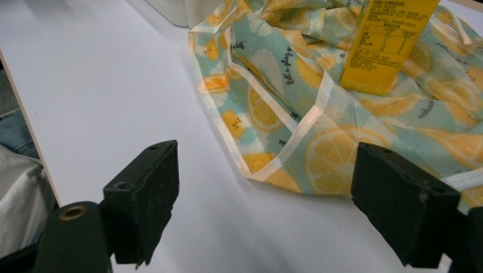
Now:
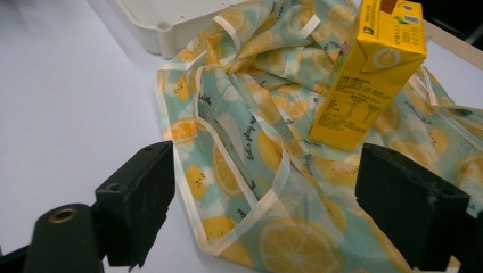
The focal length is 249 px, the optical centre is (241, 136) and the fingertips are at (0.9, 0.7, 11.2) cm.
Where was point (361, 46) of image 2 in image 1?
out of view
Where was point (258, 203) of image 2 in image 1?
[301, 121]
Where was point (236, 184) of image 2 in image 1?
[275, 117]
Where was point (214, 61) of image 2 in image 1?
[245, 8]
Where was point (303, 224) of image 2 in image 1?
[353, 129]
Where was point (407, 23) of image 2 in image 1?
out of view
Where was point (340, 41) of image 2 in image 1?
out of view
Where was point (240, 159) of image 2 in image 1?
[278, 91]
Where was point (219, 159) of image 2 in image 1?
[255, 100]
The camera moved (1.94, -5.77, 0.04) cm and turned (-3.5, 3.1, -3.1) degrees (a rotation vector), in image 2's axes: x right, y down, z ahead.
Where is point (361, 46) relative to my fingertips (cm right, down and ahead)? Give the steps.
In image 1: out of view, so can't triangulate
Estimated depth ≈ 14.8 cm
Right of the camera = (x - centre x) × depth / focal length = (361 - 241) × 14.8 / 249 = 7.1 cm
Down from the camera = (y - centre y) × depth / focal length = (46 - 136) × 14.8 / 249 = -5.3 cm
From the fingertips = (right, down, depth) - fingertips = (7.1, -5.3, 14.8) - (0.9, 0.7, 11.2) = (6.2, -6.0, 3.6) cm
Between the fingers? no
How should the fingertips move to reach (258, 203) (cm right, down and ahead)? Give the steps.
In image 1: (301, 121)
Lens distortion: small
With the camera's turn undone = (301, 121) rotated by (3.5, -3.1, 3.1) degrees = (288, 109)
Disparity in y = 109 - 203 = -94 px
Pixels from centre = 109 - 136 = -27 px
Depth = (focal length × move down - pixels from centre × move ahead) / disparity = (249 × (-5.77) - (-27) × 0.04) / (-94) = (-1436.73 - (-1.08)) / (-94) = -1435.65 / (-94) = 15.3 cm
Right of the camera = (x - centre x) × depth / focal length = (258 - 241) × 15.3 / 249 = 1.0 cm
Down from the camera = (y - centre y) × depth / focal length = (203 - 136) × 15.3 / 249 = 4.1 cm
From the fingertips = (right, down, depth) - fingertips = (1.0, 4.1, 15.3) - (0.9, 0.7, 11.2) = (0.1, 3.4, 4.1) cm
Between the fingers? no
